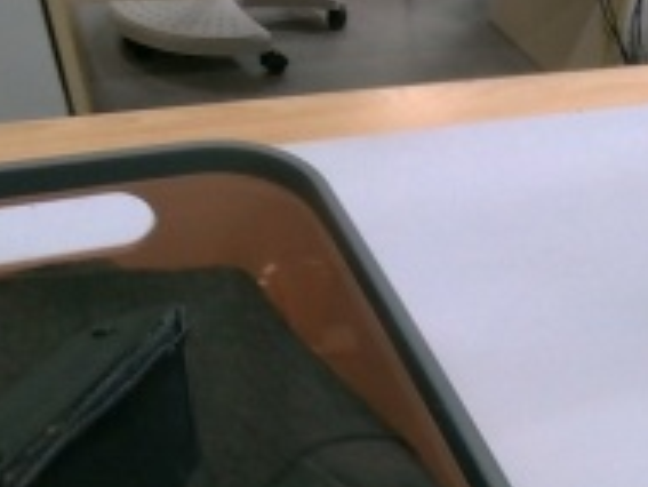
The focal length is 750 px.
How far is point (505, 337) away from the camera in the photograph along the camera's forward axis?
1.040ft

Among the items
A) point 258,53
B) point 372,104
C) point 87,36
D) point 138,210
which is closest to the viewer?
point 138,210

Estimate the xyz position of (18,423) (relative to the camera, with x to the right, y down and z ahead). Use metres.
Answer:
(-0.026, 0.016, 0.069)

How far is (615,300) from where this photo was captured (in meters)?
0.336

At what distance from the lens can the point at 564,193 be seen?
0.407 meters

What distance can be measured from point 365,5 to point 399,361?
7.311 ft

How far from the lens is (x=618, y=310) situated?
1.082 ft

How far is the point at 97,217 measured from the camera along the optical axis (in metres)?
0.384

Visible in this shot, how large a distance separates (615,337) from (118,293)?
8.17 inches

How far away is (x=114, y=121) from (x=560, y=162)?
28.1 centimetres

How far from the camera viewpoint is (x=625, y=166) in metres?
0.433

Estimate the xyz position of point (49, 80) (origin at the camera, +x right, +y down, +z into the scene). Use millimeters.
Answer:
(-476, -285, 1421)

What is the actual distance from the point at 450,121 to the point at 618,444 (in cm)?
28.9

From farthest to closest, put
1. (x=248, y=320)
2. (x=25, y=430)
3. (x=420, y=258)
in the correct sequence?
(x=420, y=258) > (x=248, y=320) > (x=25, y=430)

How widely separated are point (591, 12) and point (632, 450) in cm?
163.1

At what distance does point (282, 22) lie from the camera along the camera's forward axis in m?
2.147

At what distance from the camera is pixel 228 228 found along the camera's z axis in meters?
0.281

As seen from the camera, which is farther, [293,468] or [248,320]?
[248,320]

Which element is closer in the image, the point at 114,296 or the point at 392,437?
the point at 392,437

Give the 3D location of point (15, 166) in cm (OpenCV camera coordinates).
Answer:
(-9.6, -2.4, 25.5)

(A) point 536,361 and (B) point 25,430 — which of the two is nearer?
(B) point 25,430

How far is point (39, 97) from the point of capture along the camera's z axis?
143.7 centimetres

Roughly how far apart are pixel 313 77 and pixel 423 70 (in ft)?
0.934
